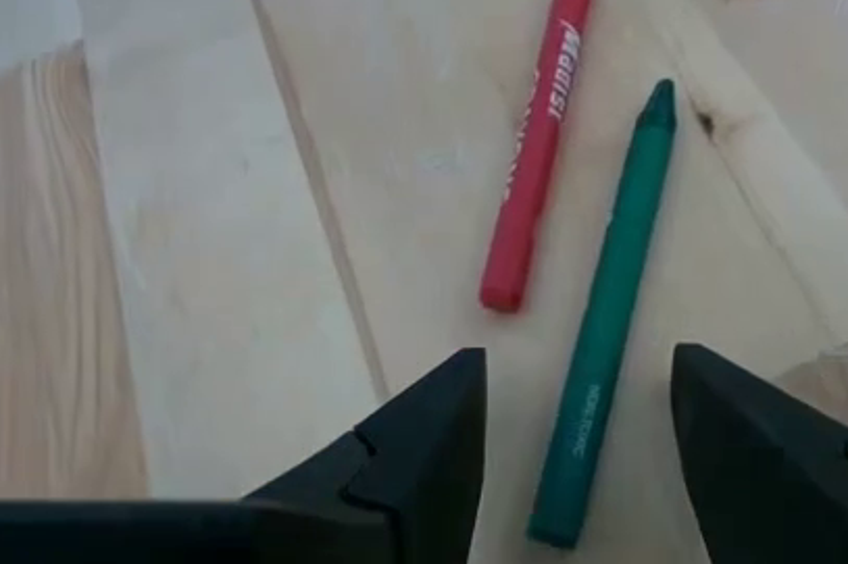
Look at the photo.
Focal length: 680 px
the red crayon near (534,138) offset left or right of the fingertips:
0.8 cm to the left
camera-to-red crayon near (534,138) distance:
13.0 cm
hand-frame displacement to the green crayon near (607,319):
0.4 cm to the right, then 0.8 cm up, then 0.7 cm forward
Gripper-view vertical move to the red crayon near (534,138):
up
